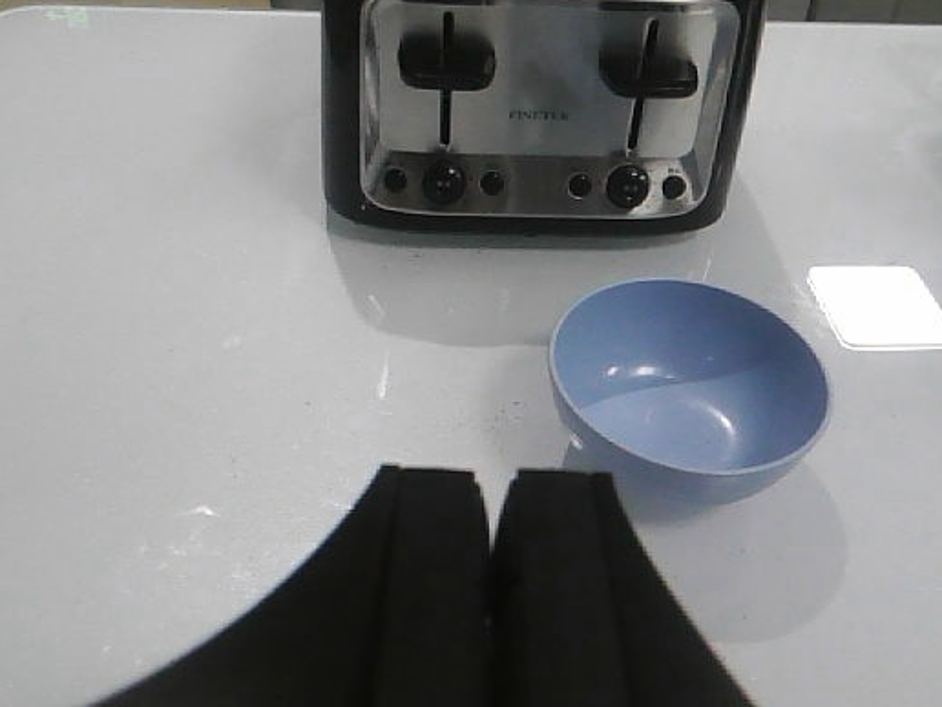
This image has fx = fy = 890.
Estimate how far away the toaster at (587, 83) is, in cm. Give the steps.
Actual size ≈ 25.3 cm
Opposite edges: (324, 83), (749, 83)
Apparent size = 749 − 324 = 425 px
Depth = focal length × actual size / apparent size = 890 × 25.3 / 425 = 53.0 cm
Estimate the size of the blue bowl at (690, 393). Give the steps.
Actual size ≈ 13.2 cm
Opposite edges: (551, 344), (820, 434)
Apparent size = √((820 − 551)² + (434 − 344)²) = 284 px
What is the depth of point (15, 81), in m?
0.72
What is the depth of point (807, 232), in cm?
62.8
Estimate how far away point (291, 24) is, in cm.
83.1
